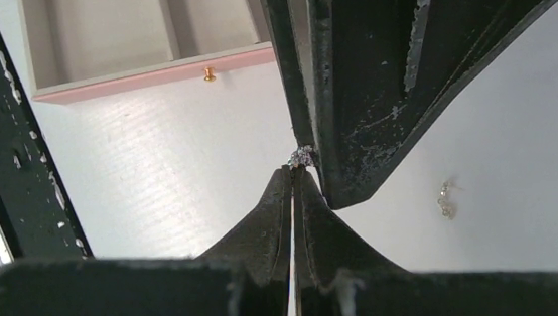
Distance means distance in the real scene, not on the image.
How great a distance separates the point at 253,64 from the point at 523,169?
7.45 inches

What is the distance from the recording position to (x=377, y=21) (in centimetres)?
8.6

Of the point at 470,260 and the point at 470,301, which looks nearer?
the point at 470,301

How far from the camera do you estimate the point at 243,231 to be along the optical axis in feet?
0.305

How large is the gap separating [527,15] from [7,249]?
0.337 m

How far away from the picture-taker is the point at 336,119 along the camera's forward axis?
100mm

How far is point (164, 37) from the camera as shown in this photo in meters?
0.264

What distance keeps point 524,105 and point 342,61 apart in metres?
0.235

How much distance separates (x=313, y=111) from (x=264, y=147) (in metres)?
0.193

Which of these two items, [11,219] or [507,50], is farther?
[11,219]

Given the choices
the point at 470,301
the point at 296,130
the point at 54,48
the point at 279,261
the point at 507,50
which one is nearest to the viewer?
the point at 470,301

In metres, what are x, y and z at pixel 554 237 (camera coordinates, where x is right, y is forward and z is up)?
(0.178, 0.275, -0.051)

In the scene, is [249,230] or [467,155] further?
[467,155]

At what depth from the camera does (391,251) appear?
0.285 m

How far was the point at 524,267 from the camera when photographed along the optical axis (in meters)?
0.278

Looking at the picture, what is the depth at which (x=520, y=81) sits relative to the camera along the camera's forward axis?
0.273m

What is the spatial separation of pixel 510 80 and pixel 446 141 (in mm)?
58

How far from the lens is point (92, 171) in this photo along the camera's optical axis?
11.91 inches

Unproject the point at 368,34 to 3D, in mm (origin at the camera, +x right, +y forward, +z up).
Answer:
(18, 87, 25)

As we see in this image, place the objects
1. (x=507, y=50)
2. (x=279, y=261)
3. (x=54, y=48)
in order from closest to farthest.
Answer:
(x=279, y=261) < (x=507, y=50) < (x=54, y=48)

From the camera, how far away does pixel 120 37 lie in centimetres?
29.2

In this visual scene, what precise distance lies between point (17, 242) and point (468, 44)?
317 mm

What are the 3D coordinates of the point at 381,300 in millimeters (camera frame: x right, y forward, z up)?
(7, 32, -10)
